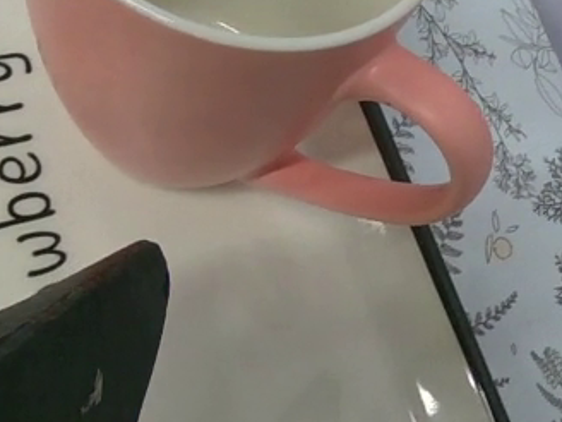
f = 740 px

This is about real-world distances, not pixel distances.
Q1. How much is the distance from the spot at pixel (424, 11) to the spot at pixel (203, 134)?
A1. 5.7 inches

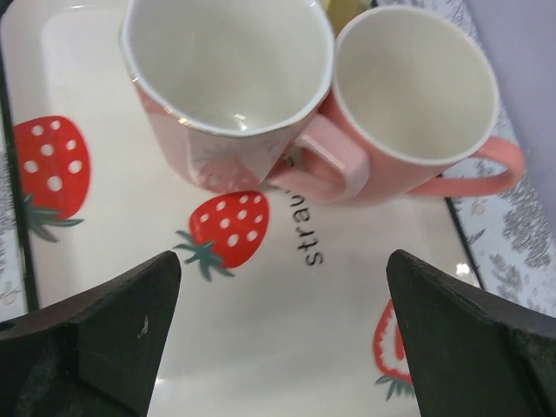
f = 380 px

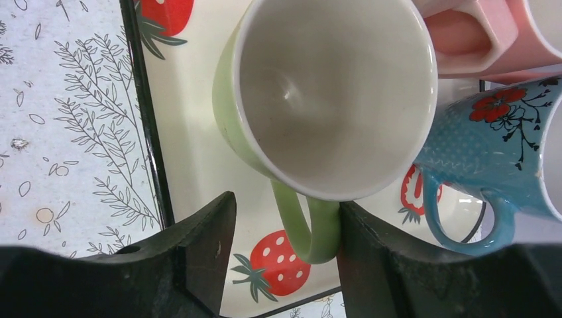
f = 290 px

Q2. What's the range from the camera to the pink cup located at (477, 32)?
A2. 5.3 inches

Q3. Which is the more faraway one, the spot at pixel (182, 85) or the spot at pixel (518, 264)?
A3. the spot at pixel (182, 85)

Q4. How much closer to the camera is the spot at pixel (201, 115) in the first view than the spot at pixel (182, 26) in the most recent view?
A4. 1.0 inches

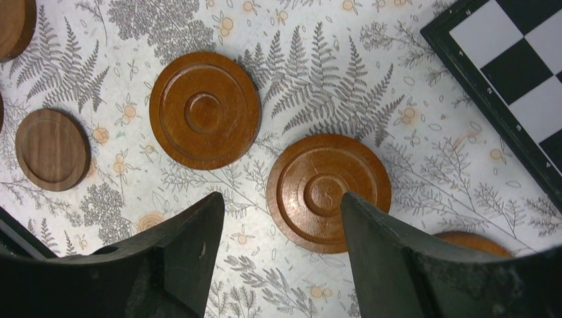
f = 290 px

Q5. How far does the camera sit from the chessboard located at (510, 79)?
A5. 8.4 inches

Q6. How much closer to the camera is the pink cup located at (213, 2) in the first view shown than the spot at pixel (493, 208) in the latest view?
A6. 1.7 inches

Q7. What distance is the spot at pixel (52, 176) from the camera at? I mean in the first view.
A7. 8.4 inches

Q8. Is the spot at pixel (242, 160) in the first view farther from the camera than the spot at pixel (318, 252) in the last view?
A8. no

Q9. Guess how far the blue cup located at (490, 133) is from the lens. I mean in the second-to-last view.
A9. 6.2 inches

